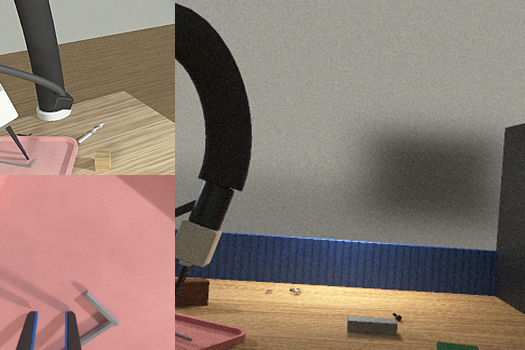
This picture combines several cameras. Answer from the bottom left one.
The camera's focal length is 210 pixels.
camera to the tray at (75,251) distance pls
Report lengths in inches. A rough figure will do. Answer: Roughly 4 in.
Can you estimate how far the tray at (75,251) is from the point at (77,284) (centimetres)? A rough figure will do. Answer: My estimate is 2 cm.
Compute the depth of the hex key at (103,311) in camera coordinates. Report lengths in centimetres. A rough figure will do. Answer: Roughly 12 cm from the viewpoint.
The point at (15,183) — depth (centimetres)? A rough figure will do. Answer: About 9 cm from the camera.
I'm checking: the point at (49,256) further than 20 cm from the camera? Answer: no
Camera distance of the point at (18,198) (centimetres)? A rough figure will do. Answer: Roughly 9 cm from the viewpoint.
